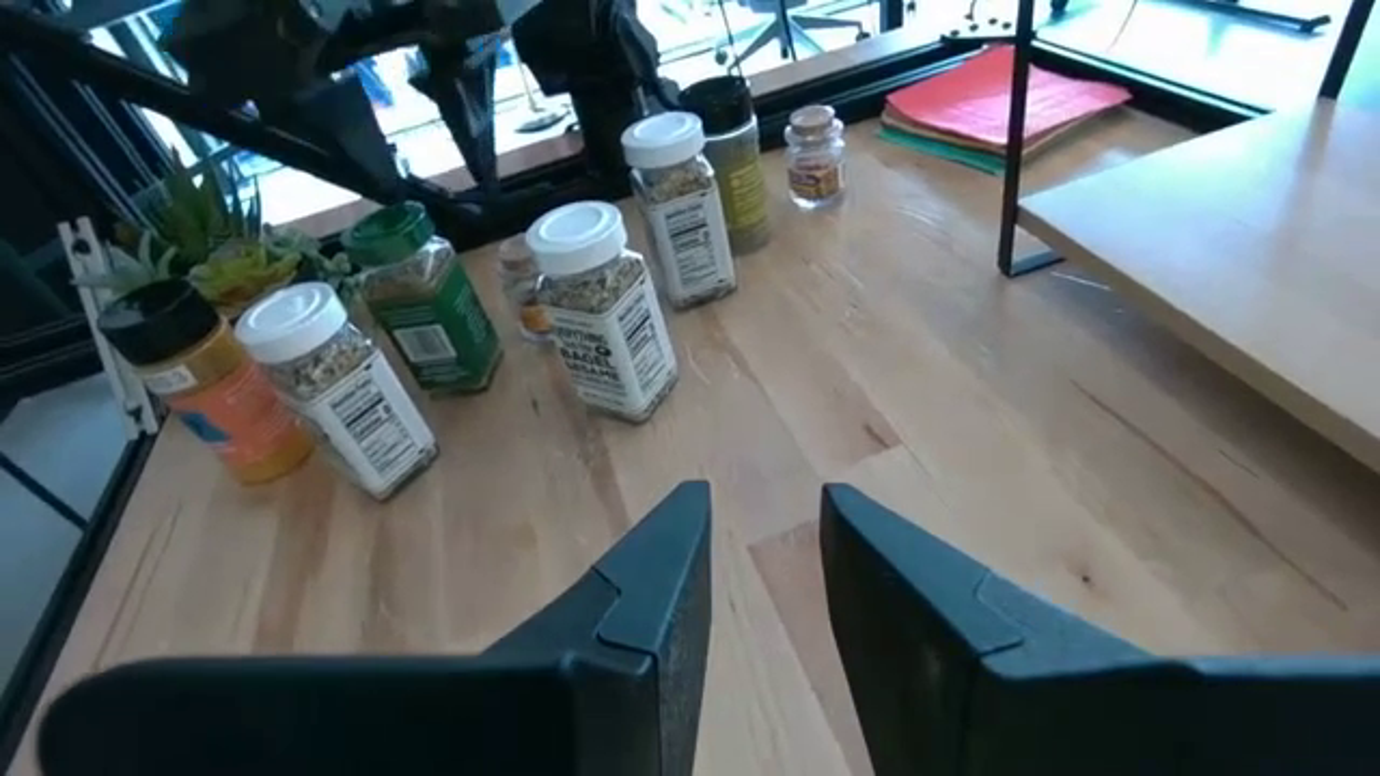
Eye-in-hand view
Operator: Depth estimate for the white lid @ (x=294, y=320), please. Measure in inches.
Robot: around 12.0 in
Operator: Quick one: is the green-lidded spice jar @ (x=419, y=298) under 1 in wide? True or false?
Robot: false
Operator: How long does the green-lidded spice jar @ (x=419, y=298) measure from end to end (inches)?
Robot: around 4.3 in
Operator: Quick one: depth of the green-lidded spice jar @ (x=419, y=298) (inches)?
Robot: around 14.6 in
